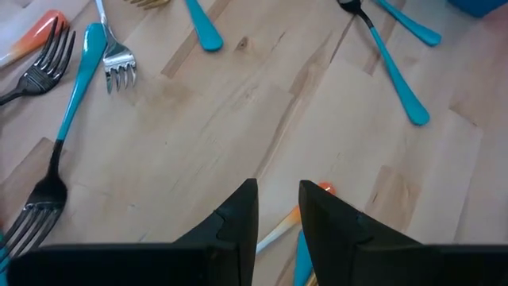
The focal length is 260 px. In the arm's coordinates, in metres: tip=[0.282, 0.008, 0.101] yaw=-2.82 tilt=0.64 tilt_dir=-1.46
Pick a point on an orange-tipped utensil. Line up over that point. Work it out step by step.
Orange-tipped utensil: at (34, 39)
Going straight down, the gripper lands at: (248, 204)
Error right in the picture ≈ -0.188 m
Error up in the picture ≈ 0.137 m
Picture right, in the arm's axes = (cos(yaw), sin(yaw)) = (cos(-2.82), sin(-2.82)) = (-0.949, -0.316)
Picture up, in the arm's axes = (-sin(yaw), cos(yaw)) = (0.316, -0.949)
Move = error right · picture right + error up · picture up = -0.188 · (-0.949, -0.316) + 0.137 · (0.316, -0.949) = (0.222, -0.071) m
Goal = tip + move = (0.282, 0.008) + (0.222, -0.071) = (0.504, -0.063) m
Length of the move = √(0.222² + (-0.071)²) = 0.233 m
Lined up before the move (within 0.02 m)? 0.233 ≥ 0.02, so no
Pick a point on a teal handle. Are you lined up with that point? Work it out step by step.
Teal handle: at (417, 112)
Going straight down, the gripper lands at: (248, 204)
Error right in the picture ≈ 0.167 m
Error up in the picture ≈ 0.091 m
Picture right, in the arm's axes = (cos(yaw), sin(yaw)) = (cos(-2.82), sin(-2.82)) = (-0.949, -0.316)
Picture up, in the arm's axes = (-sin(yaw), cos(yaw)) = (0.316, -0.949)
Move = error right · picture right + error up · picture up = 0.167 · (-0.949, -0.316) + 0.091 · (0.316, -0.949) = (-0.130, -0.139) m
Goal = tip + move = (0.282, 0.008) + (-0.130, -0.139) = (0.152, -0.131) m
Length of the move = √((-0.130)² + (-0.139)²) = 0.190 m
Lined up (within 0.02 m)? 0.190 ≥ 0.02, so no
